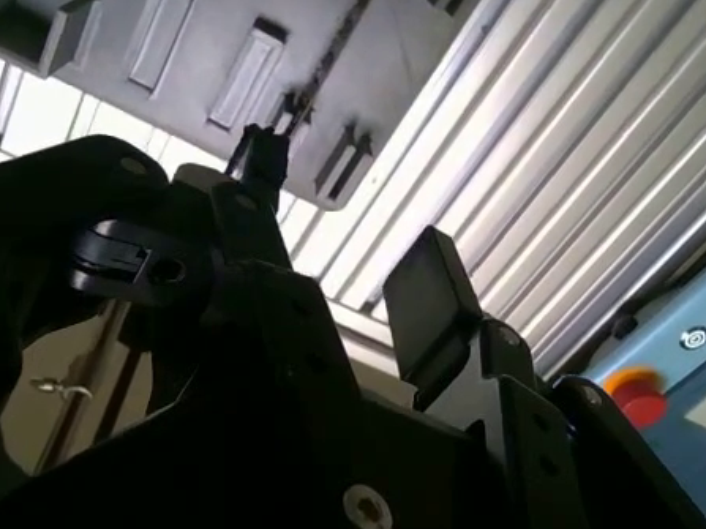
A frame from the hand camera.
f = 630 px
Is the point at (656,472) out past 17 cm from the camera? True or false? false
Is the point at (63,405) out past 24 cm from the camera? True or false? true
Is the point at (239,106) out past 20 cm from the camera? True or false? true
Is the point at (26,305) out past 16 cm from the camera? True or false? false
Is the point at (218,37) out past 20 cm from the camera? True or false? true
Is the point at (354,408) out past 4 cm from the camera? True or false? true
